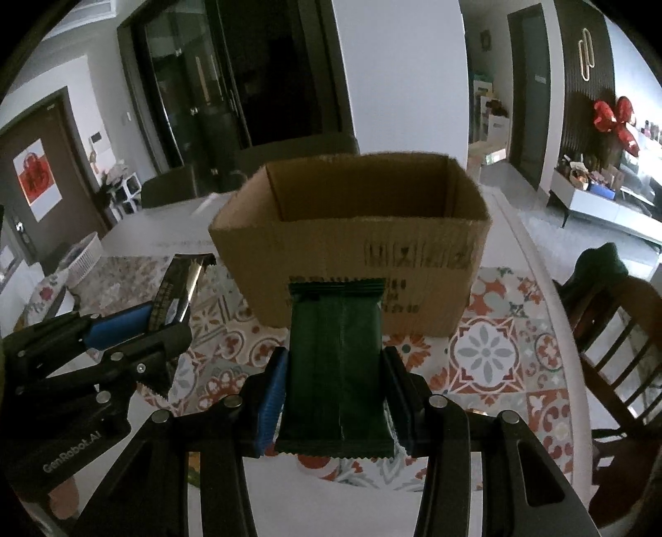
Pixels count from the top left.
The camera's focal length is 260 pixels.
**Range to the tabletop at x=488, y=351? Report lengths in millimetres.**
235 millimetres.

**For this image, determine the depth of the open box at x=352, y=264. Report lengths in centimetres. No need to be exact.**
20 centimetres.

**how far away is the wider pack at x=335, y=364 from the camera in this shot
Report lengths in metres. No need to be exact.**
0.11 metres.

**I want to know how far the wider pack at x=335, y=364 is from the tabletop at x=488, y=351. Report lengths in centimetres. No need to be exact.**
21 centimetres.

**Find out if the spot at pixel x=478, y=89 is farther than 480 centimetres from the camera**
No.

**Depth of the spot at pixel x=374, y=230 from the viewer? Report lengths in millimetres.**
172 millimetres.

